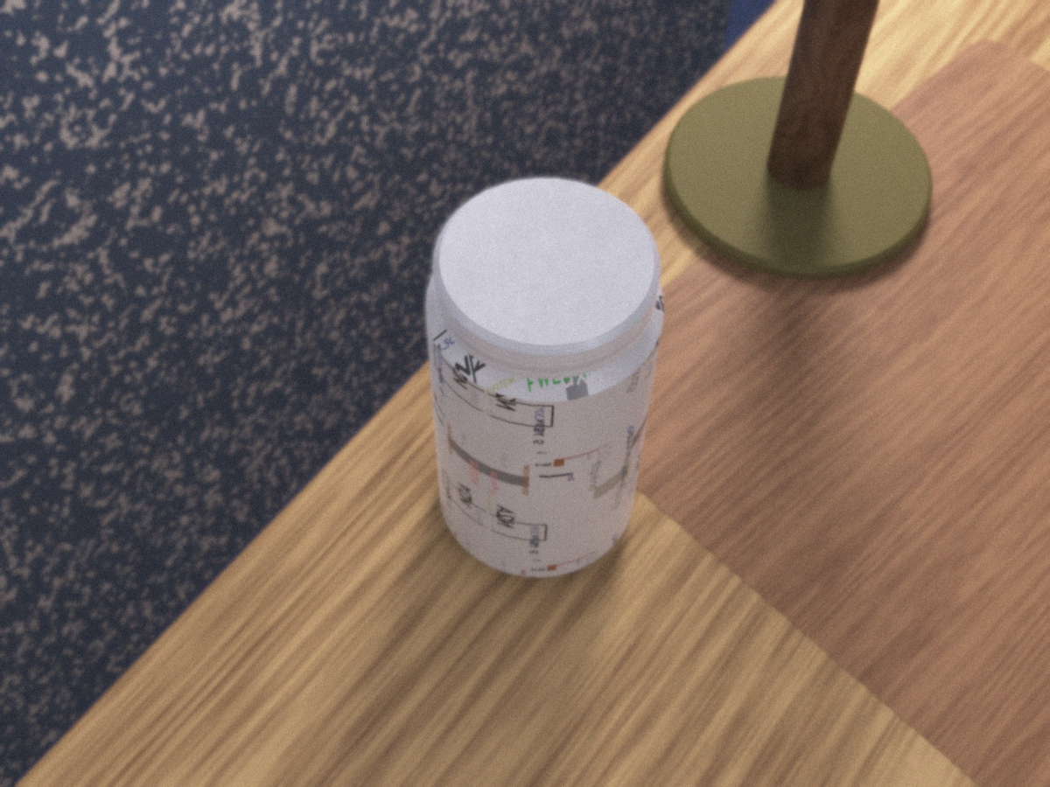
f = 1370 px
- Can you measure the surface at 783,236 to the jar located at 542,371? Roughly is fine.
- Roughly 21 cm
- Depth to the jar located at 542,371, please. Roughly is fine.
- Roughly 37 cm
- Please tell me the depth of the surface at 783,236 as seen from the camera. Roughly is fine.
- Roughly 54 cm
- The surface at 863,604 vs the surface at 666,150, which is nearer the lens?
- The surface at 863,604
